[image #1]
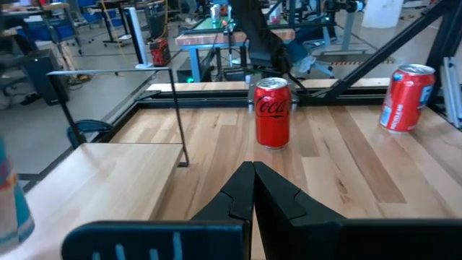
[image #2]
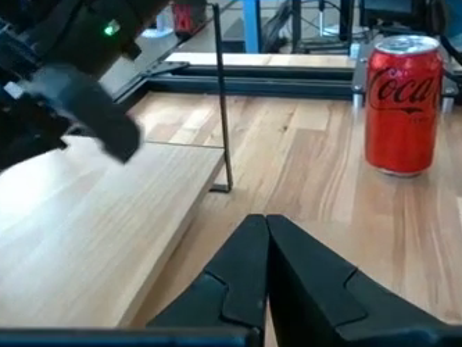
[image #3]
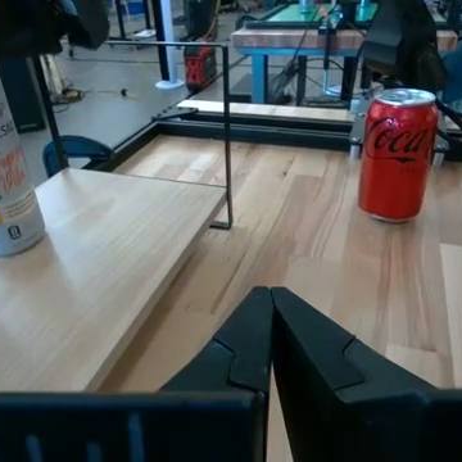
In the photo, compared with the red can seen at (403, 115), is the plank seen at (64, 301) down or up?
down
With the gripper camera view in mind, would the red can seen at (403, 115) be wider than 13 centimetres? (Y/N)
N
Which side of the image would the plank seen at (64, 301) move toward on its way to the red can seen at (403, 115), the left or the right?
right
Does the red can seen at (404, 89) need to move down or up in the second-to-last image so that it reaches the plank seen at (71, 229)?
down
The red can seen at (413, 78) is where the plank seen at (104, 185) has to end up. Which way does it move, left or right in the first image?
right
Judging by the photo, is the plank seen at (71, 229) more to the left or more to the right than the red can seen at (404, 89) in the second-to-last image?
left
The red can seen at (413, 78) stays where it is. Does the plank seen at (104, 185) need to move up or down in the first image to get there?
up
